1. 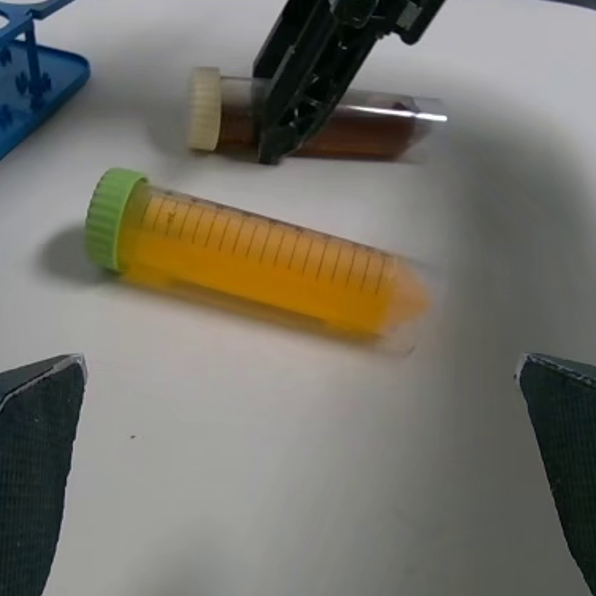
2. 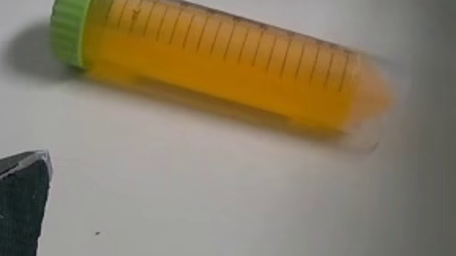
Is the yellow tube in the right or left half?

left

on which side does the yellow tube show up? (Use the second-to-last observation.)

left

